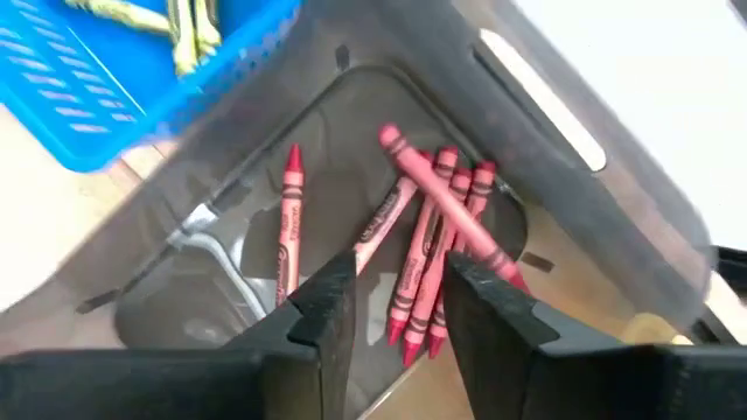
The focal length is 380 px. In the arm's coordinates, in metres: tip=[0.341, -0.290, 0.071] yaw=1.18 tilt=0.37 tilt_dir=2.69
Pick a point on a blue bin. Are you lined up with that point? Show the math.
Blue bin: at (95, 92)
Going straight down, the gripper lands at: (390, 248)
Gap right in the image ≈ -0.116 m
Gap up in the image ≈ 0.063 m
Image right, in the arm's axes = (cos(yaw), sin(yaw)) = (cos(1.18), sin(1.18)) = (0.381, 0.925)
Image up, in the arm's axes = (-sin(yaw), cos(yaw)) = (-0.925, 0.381)
Move = gap right × image right + gap up × image up = -0.116 × (0.381, 0.925) + 0.063 × (-0.925, 0.381) = (-0.102, -0.083) m
Goal = tip + move = (0.341, -0.290) + (-0.102, -0.083) = (0.239, -0.373) m
Distance to move = √((-0.102)² + (-0.083)²) = 0.132 m
Lined up (within 0.02 m)? 0.132 ≥ 0.02, so no
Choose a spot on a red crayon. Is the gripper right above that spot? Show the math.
Red crayon: at (409, 285)
Going straight down, the gripper lands at: (390, 248)
Gap right in the image ≈ 0.007 m
Gap up in the image ≈ -0.015 m
Image right, in the arm's axes = (cos(yaw), sin(yaw)) = (cos(1.18), sin(1.18)) = (0.381, 0.925)
Image up, in the arm's axes = (-sin(yaw), cos(yaw)) = (-0.925, 0.381)
Move = gap right × image right + gap up × image up = 0.007 × (0.381, 0.925) + (-0.015) × (-0.925, 0.381) = (0.017, 0.001) m
Goal = tip + move = (0.341, -0.290) + (0.017, 0.001) = (0.358, -0.289) m
Distance to move = √(0.017² + 0.001²) = 0.017 m
Lined up (within 0.02 m)? 0.017 < 0.02, so yes
